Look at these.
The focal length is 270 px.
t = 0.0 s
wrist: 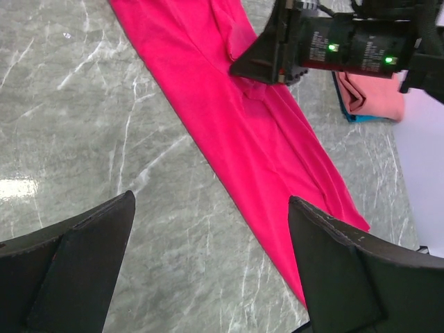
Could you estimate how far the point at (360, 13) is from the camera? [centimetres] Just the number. 27.3
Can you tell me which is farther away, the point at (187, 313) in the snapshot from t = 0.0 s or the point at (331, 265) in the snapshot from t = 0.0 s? point at (187, 313) in the snapshot from t = 0.0 s
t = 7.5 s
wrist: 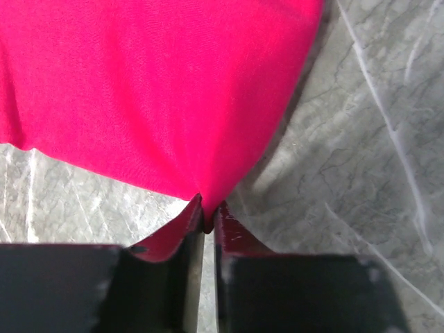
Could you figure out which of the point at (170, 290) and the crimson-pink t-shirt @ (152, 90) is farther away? crimson-pink t-shirt @ (152, 90)
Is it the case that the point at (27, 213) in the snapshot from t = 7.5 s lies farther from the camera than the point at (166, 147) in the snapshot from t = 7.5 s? yes
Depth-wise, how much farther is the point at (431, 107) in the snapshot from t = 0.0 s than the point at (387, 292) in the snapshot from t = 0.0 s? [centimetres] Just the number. 63.7
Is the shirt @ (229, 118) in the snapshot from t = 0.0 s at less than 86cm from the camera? yes
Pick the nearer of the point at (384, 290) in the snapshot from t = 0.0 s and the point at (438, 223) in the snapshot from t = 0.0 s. point at (384, 290) in the snapshot from t = 0.0 s
